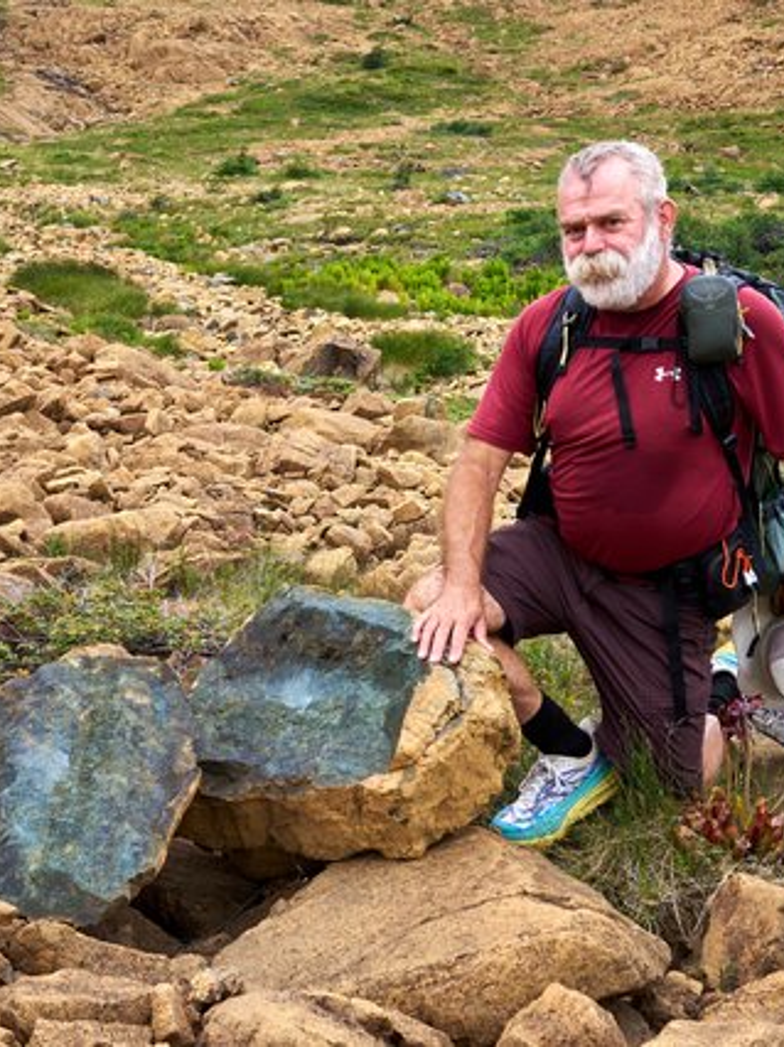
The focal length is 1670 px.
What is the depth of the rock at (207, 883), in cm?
387.8
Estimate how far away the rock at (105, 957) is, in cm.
319.7
